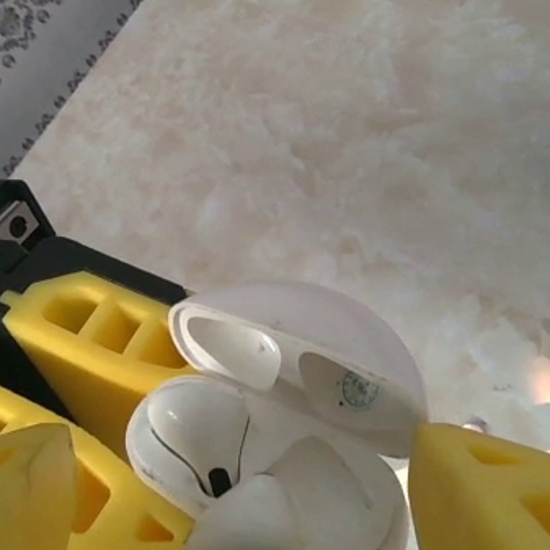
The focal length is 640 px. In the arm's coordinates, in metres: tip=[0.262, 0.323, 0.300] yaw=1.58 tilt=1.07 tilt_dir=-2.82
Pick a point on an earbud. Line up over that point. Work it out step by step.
Earbud: at (247, 539)
Spot straight below the gripper: (265, 462)
Error right in the picture ≈ 0.001 m
Error up in the picture ≈ -0.011 m
Picture right, in the arm's axes = (cos(yaw), sin(yaw)) = (cos(1.58), sin(1.58)) = (-0.009, 1.000)
Picture up, in the arm's axes = (-sin(yaw), cos(yaw)) = (-1.000, -0.009)
Move = error right * picture right + error up * picture up = 0.001 * (-0.009, 1.000) + (-0.011) * (-1.000, -0.009) = (0.011, 0.001) m
Target = tip + move = (0.262, 0.323) + (0.011, 0.001) = (0.273, 0.324) m
Distance to move = sqrt(0.011^2 + 0.001^2) = 0.011 m
Lined up before the move (within 0.02 m)? 0.011 < 0.02, so yes
